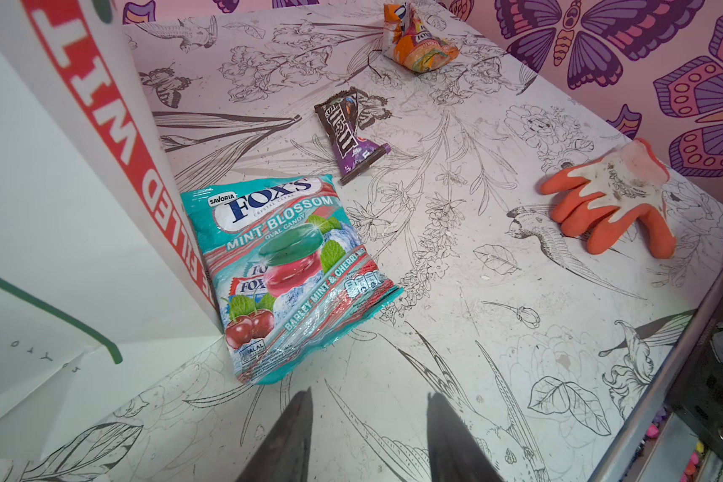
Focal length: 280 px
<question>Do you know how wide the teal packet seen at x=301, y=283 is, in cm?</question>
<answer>11.4 cm</answer>
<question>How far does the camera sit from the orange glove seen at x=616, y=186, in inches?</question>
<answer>13.9 in</answer>
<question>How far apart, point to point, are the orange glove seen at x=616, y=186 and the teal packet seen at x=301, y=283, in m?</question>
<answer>0.399 m</answer>
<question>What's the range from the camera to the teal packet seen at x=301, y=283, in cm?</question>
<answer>20.7 cm</answer>
